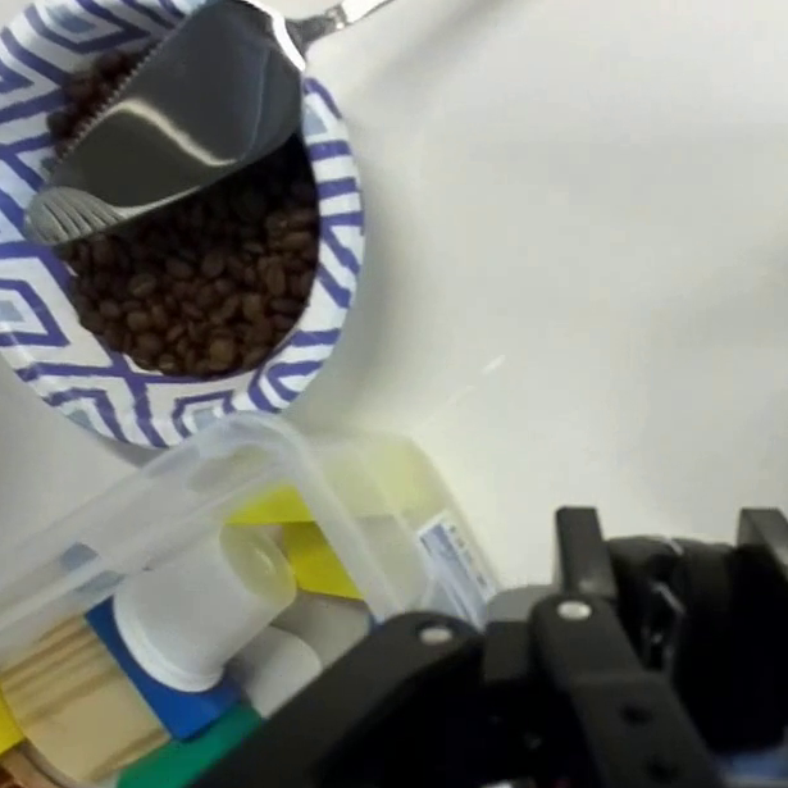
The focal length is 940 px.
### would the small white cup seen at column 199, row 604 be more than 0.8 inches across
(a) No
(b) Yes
b

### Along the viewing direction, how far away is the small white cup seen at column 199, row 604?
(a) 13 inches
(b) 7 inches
a

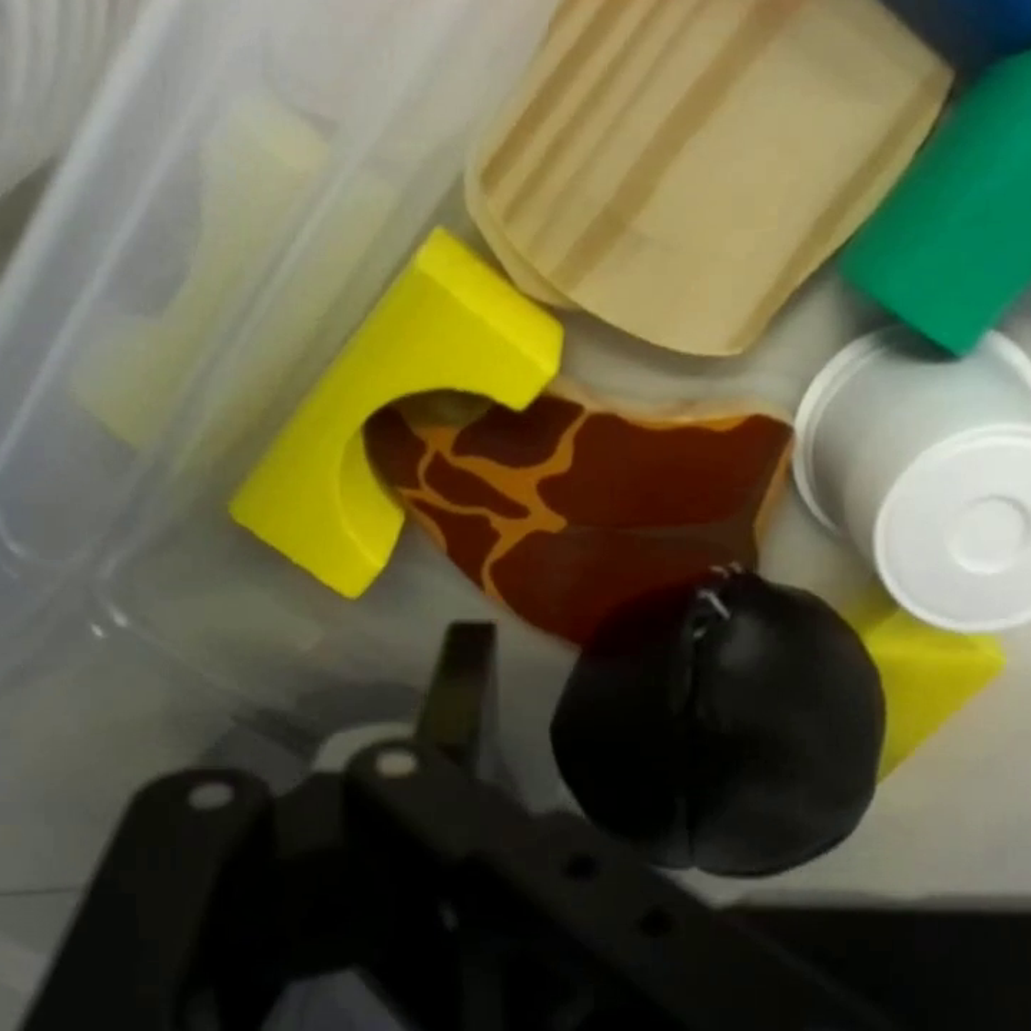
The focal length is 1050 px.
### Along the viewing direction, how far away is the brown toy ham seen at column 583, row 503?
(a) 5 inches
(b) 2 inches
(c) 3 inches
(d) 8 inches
d

